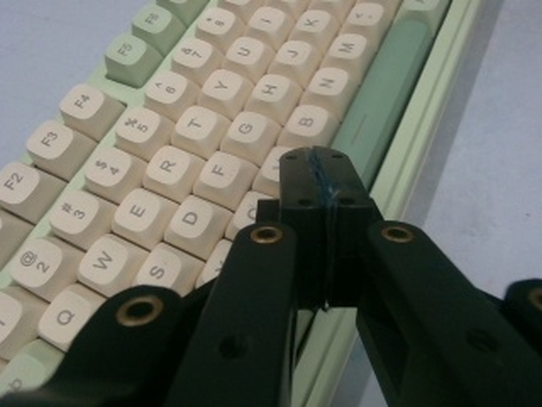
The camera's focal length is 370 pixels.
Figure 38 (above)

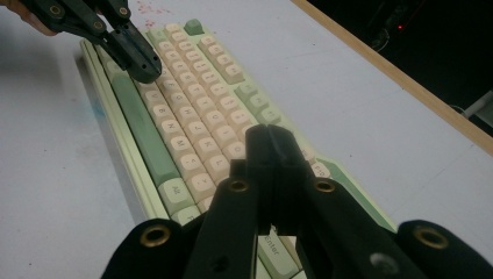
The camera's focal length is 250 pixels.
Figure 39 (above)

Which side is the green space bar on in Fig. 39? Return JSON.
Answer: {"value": "left"}
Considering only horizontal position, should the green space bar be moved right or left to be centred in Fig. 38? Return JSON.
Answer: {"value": "left"}
